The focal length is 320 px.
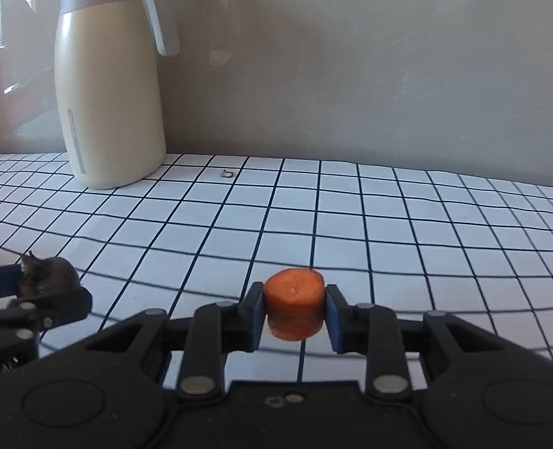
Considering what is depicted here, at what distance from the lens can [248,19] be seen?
35.1 centimetres

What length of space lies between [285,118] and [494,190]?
296 millimetres

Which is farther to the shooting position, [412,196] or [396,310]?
[412,196]

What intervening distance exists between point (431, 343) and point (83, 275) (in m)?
0.27

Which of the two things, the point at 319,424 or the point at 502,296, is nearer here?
the point at 319,424

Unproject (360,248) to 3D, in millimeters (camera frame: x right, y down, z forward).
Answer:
(72, 21, 276)

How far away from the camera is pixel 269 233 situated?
29.5 cm

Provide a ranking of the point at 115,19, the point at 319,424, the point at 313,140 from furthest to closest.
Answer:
1. the point at 313,140
2. the point at 115,19
3. the point at 319,424

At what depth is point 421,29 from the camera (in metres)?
0.32

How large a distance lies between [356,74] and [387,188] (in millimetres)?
150

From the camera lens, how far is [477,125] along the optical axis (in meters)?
0.37

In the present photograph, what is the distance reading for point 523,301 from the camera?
21.0cm

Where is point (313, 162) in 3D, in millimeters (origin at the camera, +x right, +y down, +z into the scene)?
(47, -79, 413)

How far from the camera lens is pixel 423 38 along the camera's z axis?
328mm

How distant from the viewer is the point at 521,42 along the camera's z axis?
0.29 m

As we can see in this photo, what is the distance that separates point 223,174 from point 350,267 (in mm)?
201

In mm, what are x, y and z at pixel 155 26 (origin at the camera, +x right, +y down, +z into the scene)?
(-126, -199, 273)

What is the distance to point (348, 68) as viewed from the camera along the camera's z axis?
0.37 metres

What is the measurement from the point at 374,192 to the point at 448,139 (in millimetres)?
152

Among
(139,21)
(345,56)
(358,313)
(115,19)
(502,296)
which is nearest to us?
(358,313)

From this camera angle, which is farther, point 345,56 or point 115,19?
point 345,56

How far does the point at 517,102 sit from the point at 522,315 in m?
0.31

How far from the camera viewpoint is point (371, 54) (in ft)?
1.16
